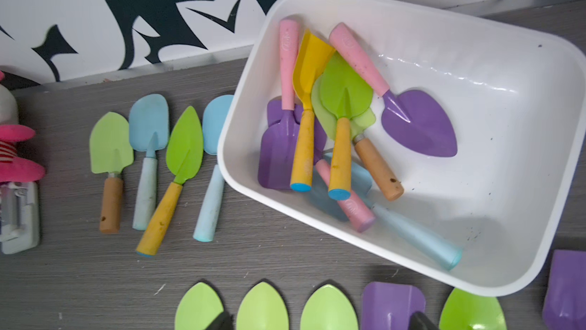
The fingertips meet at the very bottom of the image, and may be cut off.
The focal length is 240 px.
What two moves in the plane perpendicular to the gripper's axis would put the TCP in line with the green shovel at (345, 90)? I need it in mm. 24 mm right and 53 mm up
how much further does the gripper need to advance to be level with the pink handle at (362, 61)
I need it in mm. about 270 mm
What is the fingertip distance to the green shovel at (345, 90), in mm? about 279 mm
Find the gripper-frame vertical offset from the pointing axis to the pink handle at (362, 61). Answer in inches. 3.4 in up
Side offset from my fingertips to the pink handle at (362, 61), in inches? 1.8 in right
